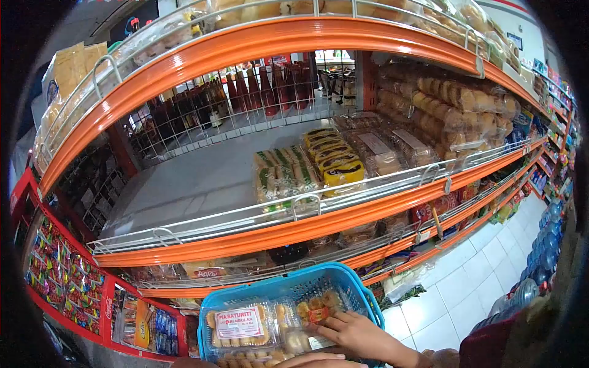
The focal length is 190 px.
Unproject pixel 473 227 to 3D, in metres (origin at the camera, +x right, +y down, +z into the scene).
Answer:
(1.160, 0.253, 0.828)

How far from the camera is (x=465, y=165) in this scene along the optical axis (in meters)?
0.298

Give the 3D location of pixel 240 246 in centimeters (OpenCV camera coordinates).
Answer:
(-9.2, 8.9, 27.4)

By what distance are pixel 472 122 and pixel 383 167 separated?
0.242m

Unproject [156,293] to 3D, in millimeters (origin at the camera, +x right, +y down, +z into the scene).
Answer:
(-446, 324, 393)

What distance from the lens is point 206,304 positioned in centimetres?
35.5

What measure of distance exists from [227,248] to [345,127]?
35.1cm

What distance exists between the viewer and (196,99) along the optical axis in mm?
585

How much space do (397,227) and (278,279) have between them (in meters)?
0.305

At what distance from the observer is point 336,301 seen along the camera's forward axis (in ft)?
1.294

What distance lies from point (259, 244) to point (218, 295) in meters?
0.237

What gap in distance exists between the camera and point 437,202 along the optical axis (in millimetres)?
424

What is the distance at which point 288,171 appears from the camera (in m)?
0.285

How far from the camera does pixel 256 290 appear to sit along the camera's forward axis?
0.390 metres

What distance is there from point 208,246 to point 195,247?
2.5 centimetres

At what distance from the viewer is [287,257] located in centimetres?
40.4

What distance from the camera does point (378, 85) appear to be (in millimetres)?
467
